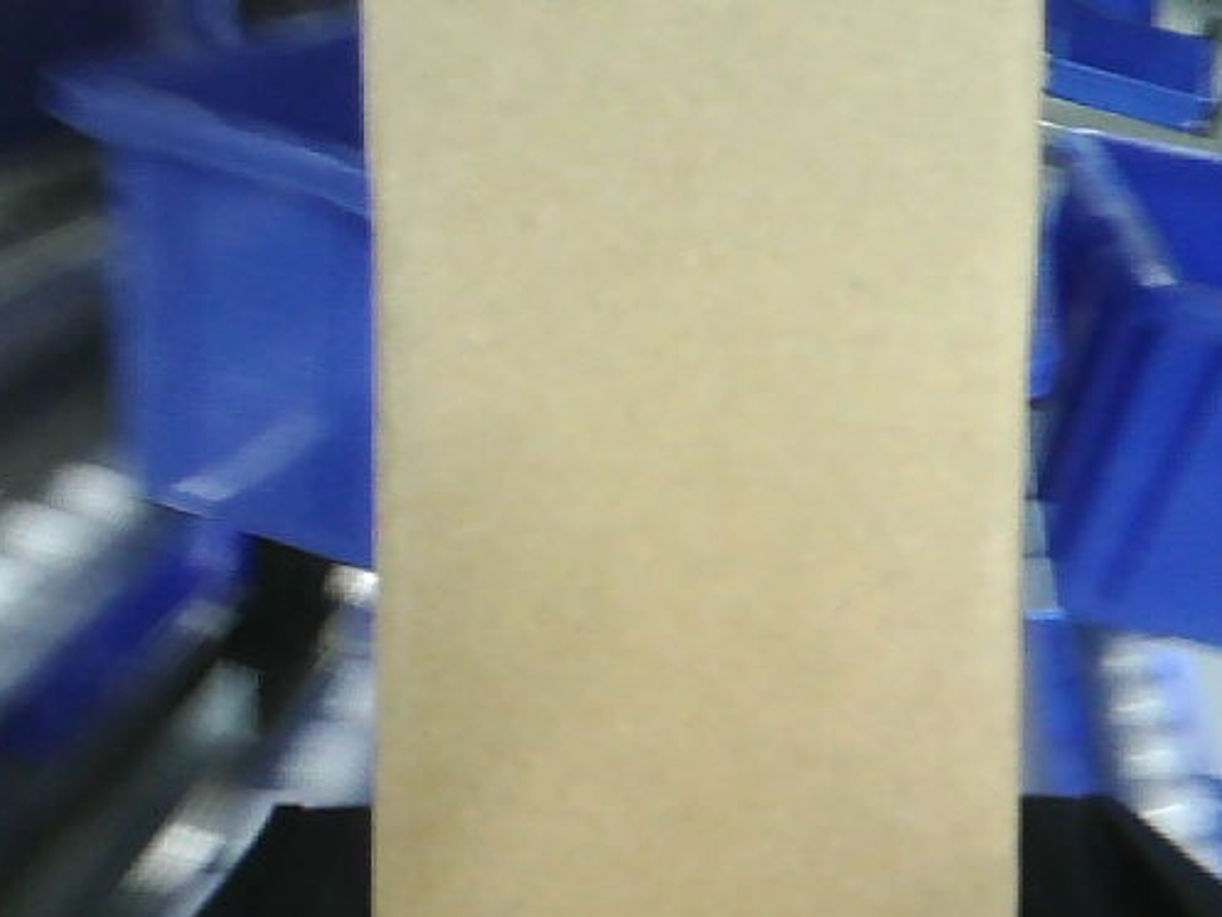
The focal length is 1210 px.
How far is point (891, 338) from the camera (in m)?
0.091
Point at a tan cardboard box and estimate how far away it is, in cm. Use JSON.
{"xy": [704, 544], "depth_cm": 9.1}
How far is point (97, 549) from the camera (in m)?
0.510
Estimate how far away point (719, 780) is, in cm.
9.2
